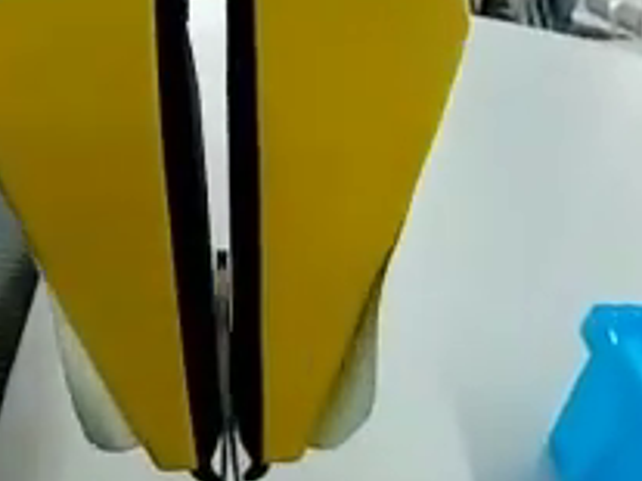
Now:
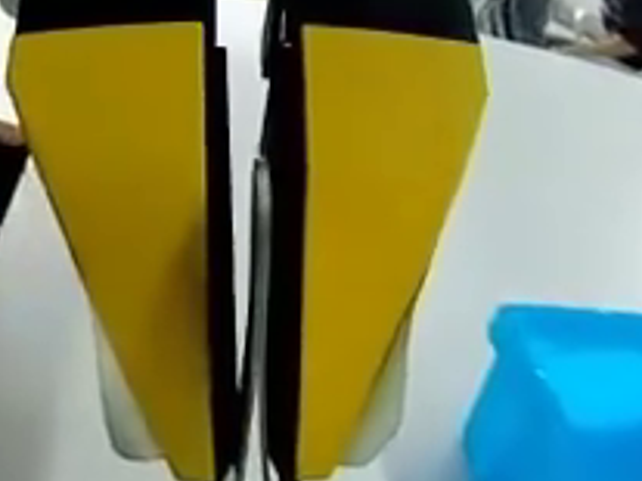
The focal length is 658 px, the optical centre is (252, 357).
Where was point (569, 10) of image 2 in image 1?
[602, 0]
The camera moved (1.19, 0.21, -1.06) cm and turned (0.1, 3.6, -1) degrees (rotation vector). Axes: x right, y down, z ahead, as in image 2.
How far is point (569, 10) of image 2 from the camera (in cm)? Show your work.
Same point in image 1: (602, 0)
Lens distortion: too large to triangulate
Depth ≈ 279.8 cm
